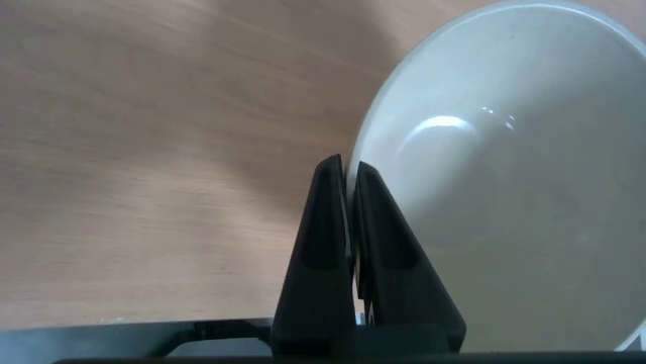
How far does the camera sit from the bowl located at (x=506, y=202), in millimeters? Answer: 179
How far does the camera sit from the surface at (x=133, y=33), in millimeters? Answer: 115
How far does the camera sit from the surface at (x=83, y=90), in millimeters? Answer: 105
How far does the camera sit from the surface at (x=136, y=39), in millimeters? Answer: 115
How far does the camera sit from the surface at (x=166, y=153), in millimeters? Answer: 116
How far does the camera sit from the surface at (x=263, y=129), in millimeters? Answer: 136
Out of the surface at (x=497, y=173) and the surface at (x=267, y=128), which one is the farther away? Answer: surface at (x=497, y=173)
